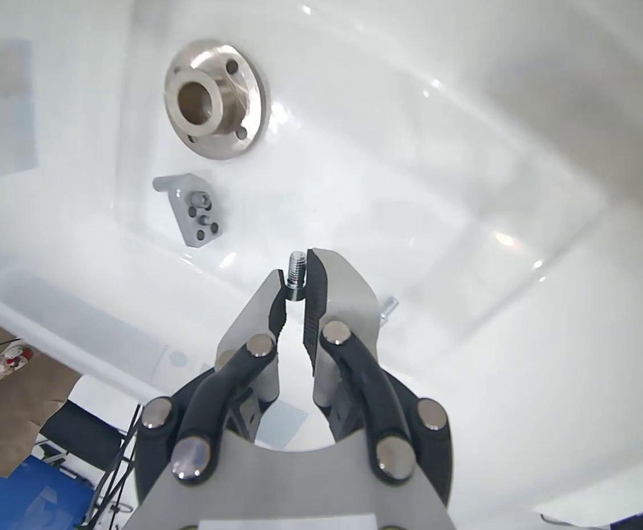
1. For this photo, is point (57, 50) or point (146, 358) closer to the camera? Use a full sentence.
Out of point (57, 50) and point (146, 358), closest to the camera is point (57, 50).
2. Point (396, 252) is how far from the camera? Use a full sentence.
From the lens, point (396, 252) is about 17.9 cm away.
3. How far away does point (204, 30) sit from the point where this was shot? Use a full sentence.
Looking through the camera, point (204, 30) is about 13.0 cm away.
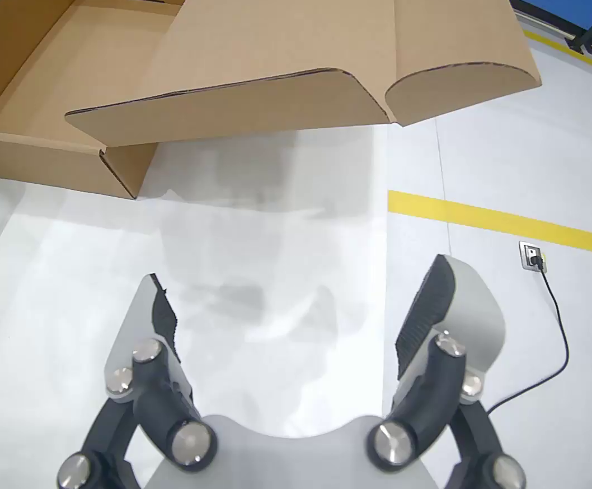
4. For this photo, is point (85, 470) or point (222, 150) closer to the camera? Use a full sentence.
Out of point (85, 470) and point (222, 150), closest to the camera is point (85, 470).
5. Point (328, 324) is how far from the camera? Use a full sentence.
From the lens, point (328, 324) is about 23.4 cm away.
6. How far away does point (164, 325) sit from the point where this was shot? Use a full sentence.
Looking through the camera, point (164, 325) is about 9.8 cm away.
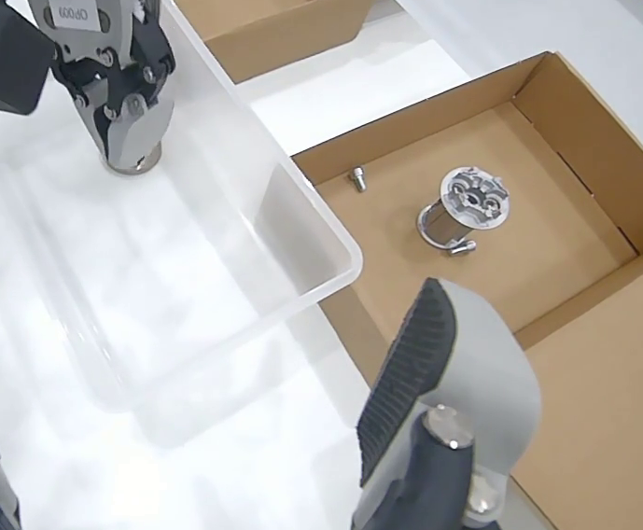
7. For this photo, is point (467, 191) or point (82, 383) closer to the camera? Use a full sentence.
Out of point (467, 191) and point (82, 383), closest to the camera is point (82, 383).
8. Point (392, 45) is how far from the camera? Use a full sentence.
From the lens, point (392, 45) is about 52.4 cm away.
9. How far away does point (287, 471) sit from the point where this was shot? Use a full sentence.
Looking through the camera, point (287, 471) is about 34.1 cm away.
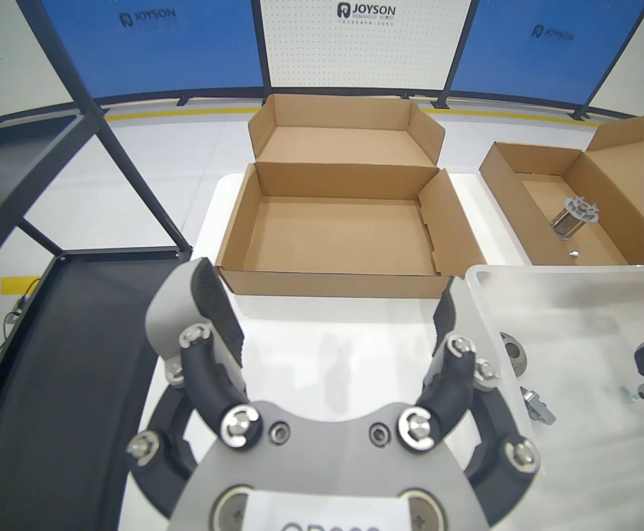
10. For this photo, is point (433, 92) or point (449, 440) closer to the camera? Use a full sentence.
Out of point (433, 92) and point (449, 440), closest to the camera is point (449, 440).
11. Point (303, 49) is how far from the camera? Use a full sentence.
From the lens, point (303, 49) is about 145.8 cm away.
12. How far away does point (330, 282) sit from the point where this was shot? Use a full sentence.
Looking through the camera, point (330, 282) is about 29.7 cm away.
